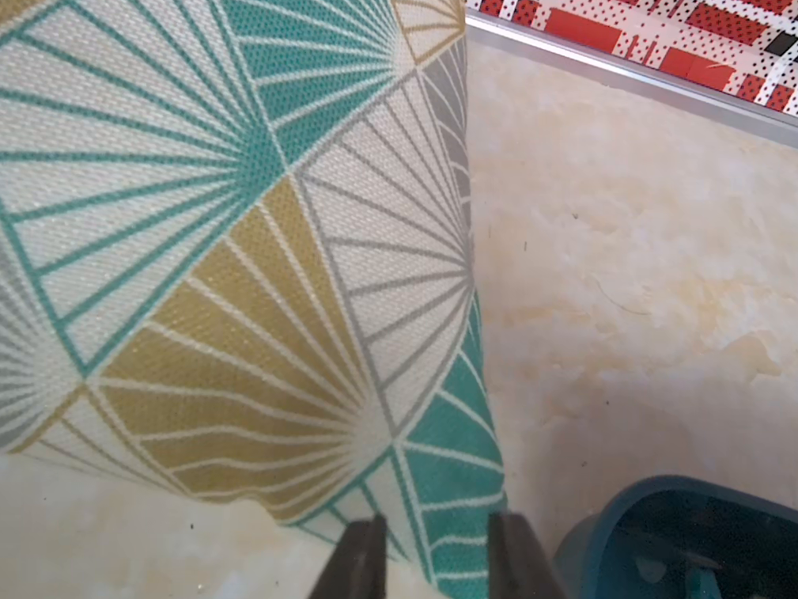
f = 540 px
The gripper's remaining advance to be level with the patterned pillow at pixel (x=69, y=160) is 0.06 meters.
The horizontal offset in the image from the tool tip to the patterned pillow is 0.09 meters to the left.
To bring the jaws onto the patterned pillow vertically in the wrist view, the gripper should travel 0.05 meters up.
